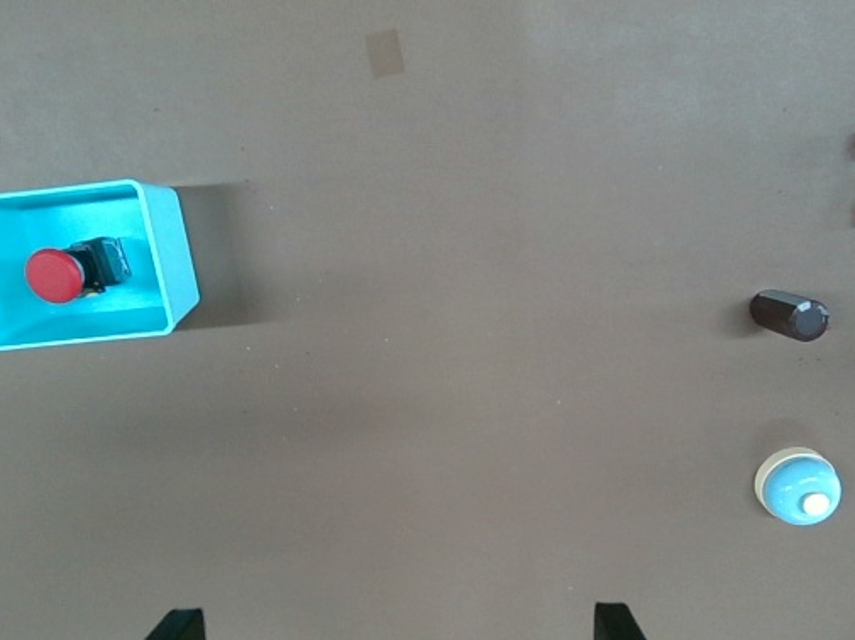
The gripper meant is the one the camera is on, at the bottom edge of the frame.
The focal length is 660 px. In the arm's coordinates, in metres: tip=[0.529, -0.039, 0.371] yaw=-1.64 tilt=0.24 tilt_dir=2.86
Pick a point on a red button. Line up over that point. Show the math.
Red button: at (55, 273)
Where the gripper would land: (455, 300)
Offset right in the picture ≈ -0.272 m
Offset up in the picture ≈ 0.039 m
Picture right, in the arm's axes = (cos(yaw), sin(yaw)) = (cos(-1.64), sin(-1.64)) = (-0.069, -0.998)
Picture up, in the arm's axes = (-sin(yaw), cos(yaw)) = (0.998, -0.069)
Move = offset right · picture right + offset up · picture up = -0.272 · (-0.069, -0.998) + 0.039 · (0.998, -0.069) = (0.058, 0.269) m
New position = tip + move = (0.529, -0.039) + (0.058, 0.269) = (0.587, 0.230) m
Distance to move = √(0.058² + 0.269²) = 0.275 m
Lined up before moving (within 0.02 m)? 0.275 ≥ 0.02, so no
